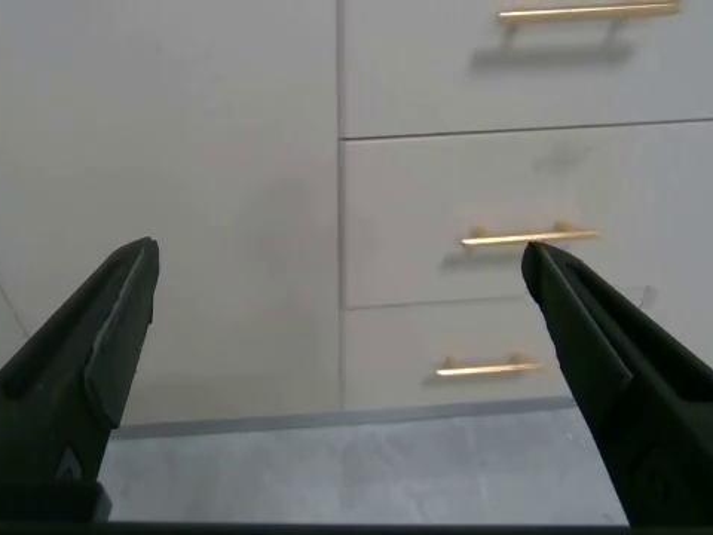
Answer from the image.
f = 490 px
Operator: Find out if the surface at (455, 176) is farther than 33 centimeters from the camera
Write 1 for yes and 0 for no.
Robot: 1
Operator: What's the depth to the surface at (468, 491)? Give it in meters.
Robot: 0.725 meters.
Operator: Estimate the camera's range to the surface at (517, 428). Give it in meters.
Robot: 0.784 meters.
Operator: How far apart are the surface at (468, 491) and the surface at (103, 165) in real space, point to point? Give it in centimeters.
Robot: 64.6 centimeters.
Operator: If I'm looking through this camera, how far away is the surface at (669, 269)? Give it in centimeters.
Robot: 60.8 centimeters.
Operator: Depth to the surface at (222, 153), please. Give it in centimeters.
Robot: 44.1 centimeters.
